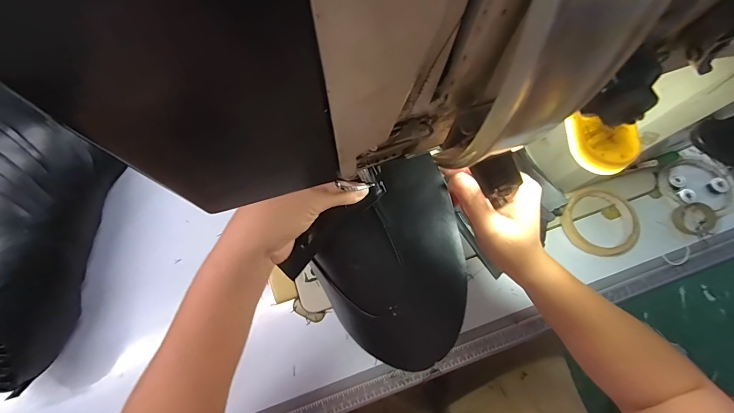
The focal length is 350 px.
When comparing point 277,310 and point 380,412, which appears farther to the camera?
point 380,412

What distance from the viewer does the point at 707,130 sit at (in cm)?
27.0

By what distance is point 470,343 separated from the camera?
421mm

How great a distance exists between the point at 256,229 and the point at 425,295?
138 millimetres

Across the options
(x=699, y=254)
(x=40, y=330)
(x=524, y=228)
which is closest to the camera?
(x=524, y=228)

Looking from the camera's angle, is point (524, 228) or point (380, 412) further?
point (380, 412)

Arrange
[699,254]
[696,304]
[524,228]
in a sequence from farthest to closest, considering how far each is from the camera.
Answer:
[696,304], [699,254], [524,228]

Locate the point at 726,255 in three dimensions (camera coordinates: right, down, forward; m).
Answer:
(0.458, 0.063, 0.442)

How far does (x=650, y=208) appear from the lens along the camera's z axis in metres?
0.48

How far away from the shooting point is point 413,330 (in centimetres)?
26.9

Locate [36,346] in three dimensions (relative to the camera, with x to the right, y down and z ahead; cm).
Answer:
(-35.9, 15.2, 37.6)

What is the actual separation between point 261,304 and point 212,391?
0.553 ft

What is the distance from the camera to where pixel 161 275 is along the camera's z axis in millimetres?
523

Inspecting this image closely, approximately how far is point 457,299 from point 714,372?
132.0 cm

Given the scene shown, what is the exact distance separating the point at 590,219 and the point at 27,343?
0.67 metres

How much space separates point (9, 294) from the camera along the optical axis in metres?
0.36

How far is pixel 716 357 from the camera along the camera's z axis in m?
1.05

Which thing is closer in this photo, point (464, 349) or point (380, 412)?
point (464, 349)

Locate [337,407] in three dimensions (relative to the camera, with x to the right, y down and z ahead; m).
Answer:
(-0.034, 0.236, 0.407)

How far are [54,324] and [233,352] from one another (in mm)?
278

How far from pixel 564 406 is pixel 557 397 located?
0.044 ft

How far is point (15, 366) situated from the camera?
1.183ft

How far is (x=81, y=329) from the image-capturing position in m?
0.45
